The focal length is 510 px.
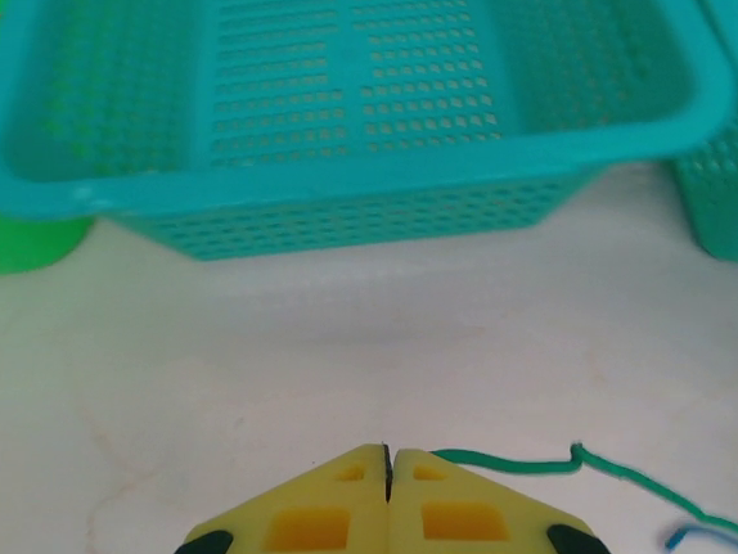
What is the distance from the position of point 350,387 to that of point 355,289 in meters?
0.050

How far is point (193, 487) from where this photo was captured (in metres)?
0.220

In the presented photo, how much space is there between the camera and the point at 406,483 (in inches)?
2.96

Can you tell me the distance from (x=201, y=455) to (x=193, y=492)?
0.016 metres

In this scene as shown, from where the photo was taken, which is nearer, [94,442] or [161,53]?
[94,442]

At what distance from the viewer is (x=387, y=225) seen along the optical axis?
0.766ft

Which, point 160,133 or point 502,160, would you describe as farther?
point 160,133

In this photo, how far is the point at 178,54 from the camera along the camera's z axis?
308 mm

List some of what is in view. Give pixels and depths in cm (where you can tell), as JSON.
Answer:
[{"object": "green cable", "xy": [536, 464]}, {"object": "blue cable", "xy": [725, 536]}, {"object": "teal basket wall", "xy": [342, 197], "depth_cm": 15.7}]

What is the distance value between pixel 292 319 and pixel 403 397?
0.067 metres

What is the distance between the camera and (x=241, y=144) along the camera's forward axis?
0.297m

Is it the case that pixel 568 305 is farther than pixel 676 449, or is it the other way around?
pixel 568 305

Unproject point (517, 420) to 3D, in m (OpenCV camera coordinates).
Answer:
(0.066, 0.064, 0.222)

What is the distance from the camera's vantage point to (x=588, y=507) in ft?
0.670

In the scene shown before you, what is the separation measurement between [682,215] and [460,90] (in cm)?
14.3

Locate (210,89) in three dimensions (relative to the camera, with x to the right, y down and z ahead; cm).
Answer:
(-9.9, -11.7, 31.8)

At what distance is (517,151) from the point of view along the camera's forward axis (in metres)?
0.157

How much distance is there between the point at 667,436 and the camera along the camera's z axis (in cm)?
21.4
